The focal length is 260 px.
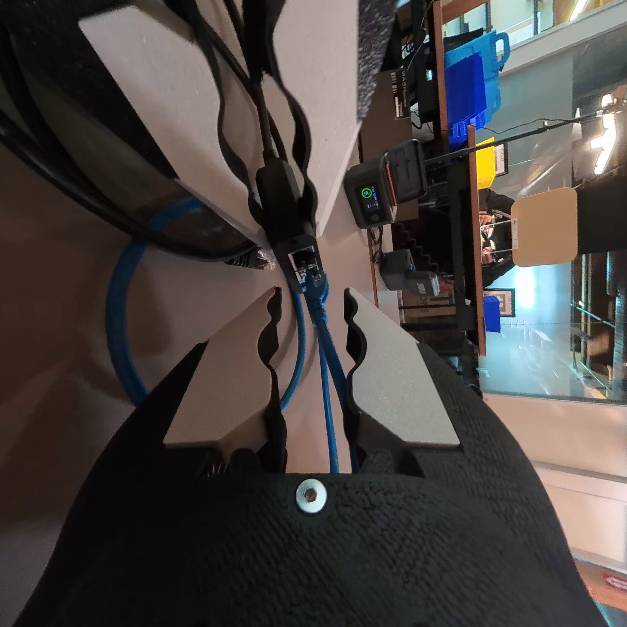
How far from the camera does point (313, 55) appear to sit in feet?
0.248

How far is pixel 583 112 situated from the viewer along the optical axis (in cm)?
258.0

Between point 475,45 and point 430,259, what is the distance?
4.128 ft

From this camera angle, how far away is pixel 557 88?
268.7cm

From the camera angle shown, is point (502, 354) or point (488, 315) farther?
point (502, 354)

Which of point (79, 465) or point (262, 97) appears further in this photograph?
point (262, 97)

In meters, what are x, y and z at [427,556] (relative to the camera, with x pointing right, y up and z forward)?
(0.018, -0.039, 0.043)

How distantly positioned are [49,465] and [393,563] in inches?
4.44

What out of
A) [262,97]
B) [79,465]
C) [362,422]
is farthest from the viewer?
[262,97]

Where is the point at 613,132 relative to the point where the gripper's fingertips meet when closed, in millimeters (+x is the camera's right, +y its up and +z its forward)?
(1230, 728, 925)

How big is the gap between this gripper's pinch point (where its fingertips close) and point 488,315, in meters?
1.899

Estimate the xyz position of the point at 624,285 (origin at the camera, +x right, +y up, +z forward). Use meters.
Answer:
(3.303, 0.300, 2.794)

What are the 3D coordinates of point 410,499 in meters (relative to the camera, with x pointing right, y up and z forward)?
(0.018, -0.035, 0.049)

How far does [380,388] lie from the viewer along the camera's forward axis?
0.253ft

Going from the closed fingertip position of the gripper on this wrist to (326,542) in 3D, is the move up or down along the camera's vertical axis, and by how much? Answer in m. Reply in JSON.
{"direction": "down", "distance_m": 0.052}

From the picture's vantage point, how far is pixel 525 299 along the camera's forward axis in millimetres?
3187

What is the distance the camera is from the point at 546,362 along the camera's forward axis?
323.9cm

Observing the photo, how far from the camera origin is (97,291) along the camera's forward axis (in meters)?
0.103

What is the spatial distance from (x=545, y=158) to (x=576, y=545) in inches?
191.67

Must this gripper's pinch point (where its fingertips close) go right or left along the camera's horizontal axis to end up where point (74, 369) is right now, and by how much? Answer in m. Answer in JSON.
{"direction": "left", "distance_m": 0.087}

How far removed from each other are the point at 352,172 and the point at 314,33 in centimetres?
28.4

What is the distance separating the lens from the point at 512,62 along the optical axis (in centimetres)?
272.6

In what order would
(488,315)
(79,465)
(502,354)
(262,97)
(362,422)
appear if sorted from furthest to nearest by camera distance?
(502,354) → (488,315) → (262,97) → (79,465) → (362,422)

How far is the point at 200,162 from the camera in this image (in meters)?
0.092

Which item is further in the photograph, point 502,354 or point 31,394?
point 502,354

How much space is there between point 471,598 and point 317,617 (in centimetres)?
2.3

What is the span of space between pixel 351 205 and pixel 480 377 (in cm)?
412.0
